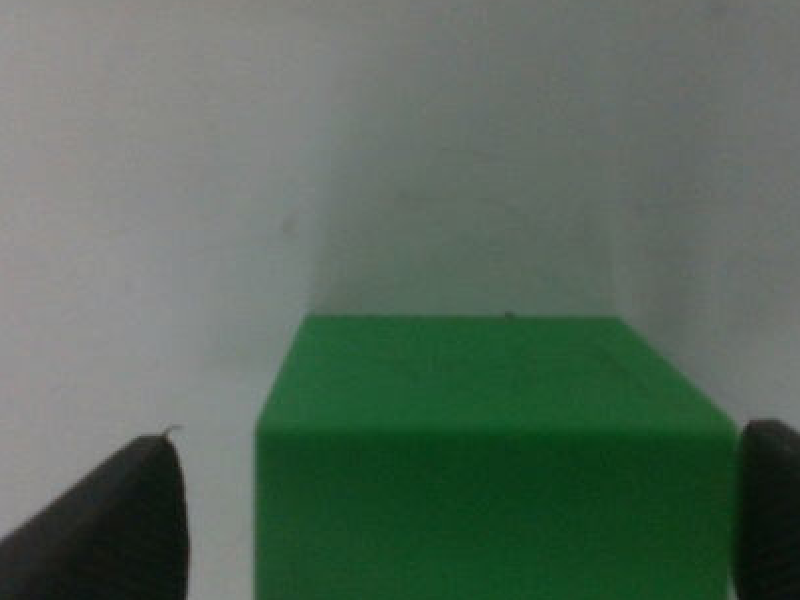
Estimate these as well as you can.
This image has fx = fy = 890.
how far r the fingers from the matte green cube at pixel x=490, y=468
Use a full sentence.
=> From the end effector fingertips to the matte green cube at pixel x=490, y=468 it is 24 mm.
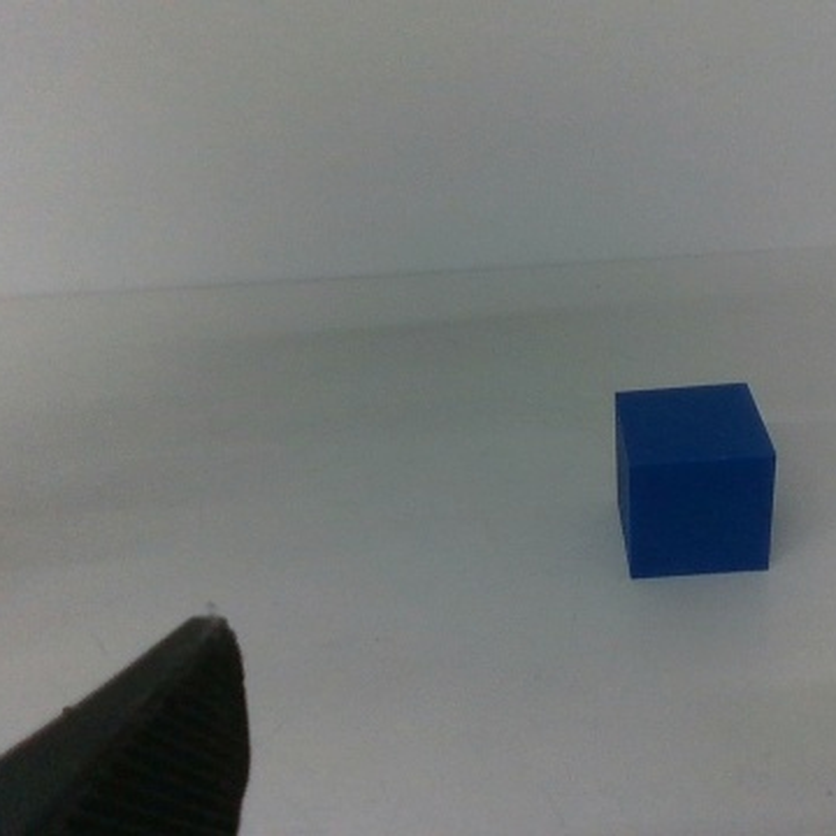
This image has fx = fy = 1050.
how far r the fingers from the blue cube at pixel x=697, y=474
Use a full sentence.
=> From the end effector fingertips to the blue cube at pixel x=697, y=474 it is 248 mm.
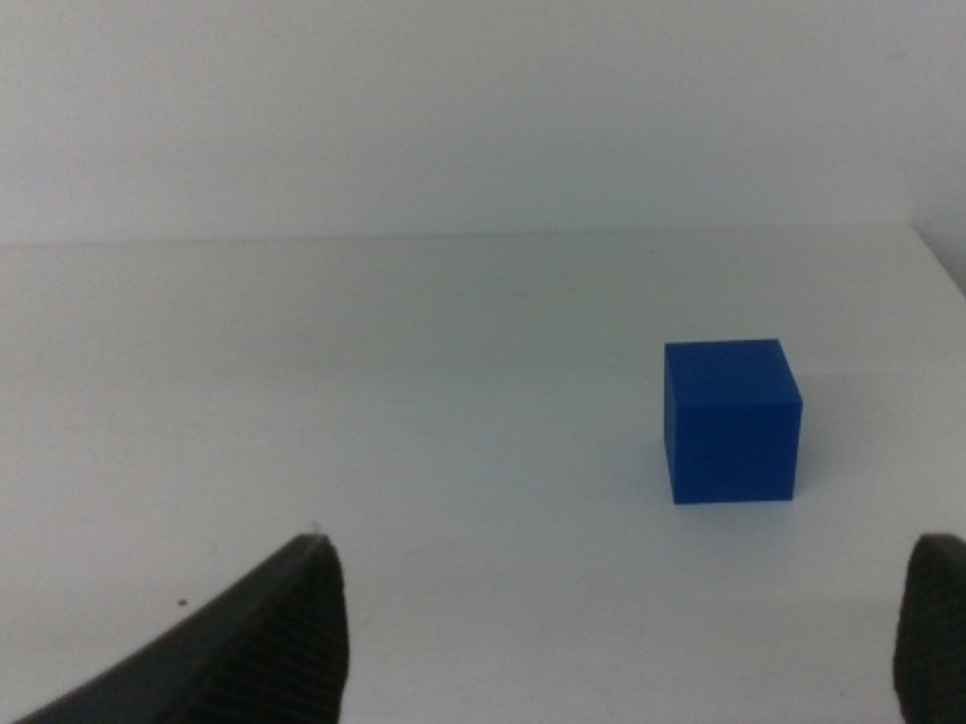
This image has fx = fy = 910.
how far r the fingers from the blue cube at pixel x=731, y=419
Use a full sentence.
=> From the end effector fingertips to the blue cube at pixel x=731, y=419 it is 247 mm.
